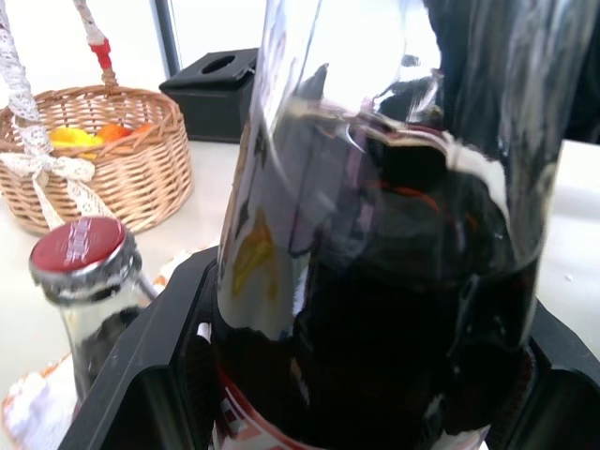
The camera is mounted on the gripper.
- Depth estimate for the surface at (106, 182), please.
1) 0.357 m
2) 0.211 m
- 1)
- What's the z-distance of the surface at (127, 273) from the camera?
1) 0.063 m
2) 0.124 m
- 2)
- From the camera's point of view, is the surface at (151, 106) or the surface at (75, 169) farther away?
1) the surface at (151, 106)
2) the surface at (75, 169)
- 1)
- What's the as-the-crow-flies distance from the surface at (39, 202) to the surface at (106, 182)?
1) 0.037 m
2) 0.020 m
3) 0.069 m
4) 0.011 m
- 3)
